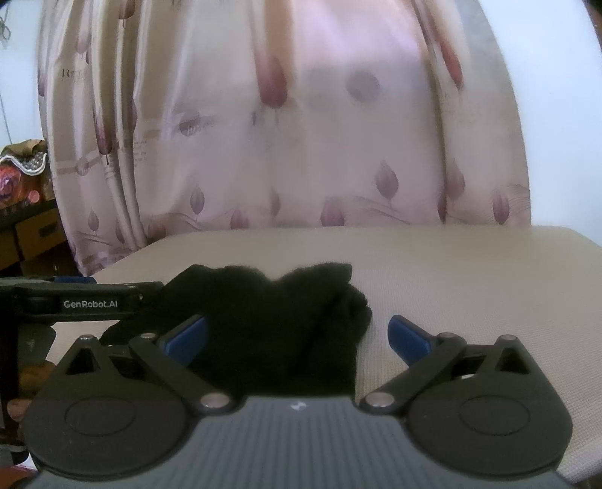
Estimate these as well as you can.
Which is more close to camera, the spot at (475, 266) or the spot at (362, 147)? the spot at (475, 266)
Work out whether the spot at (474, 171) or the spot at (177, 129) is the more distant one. the spot at (177, 129)
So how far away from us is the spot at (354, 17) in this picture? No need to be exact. 495 mm
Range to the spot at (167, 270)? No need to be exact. 505 mm
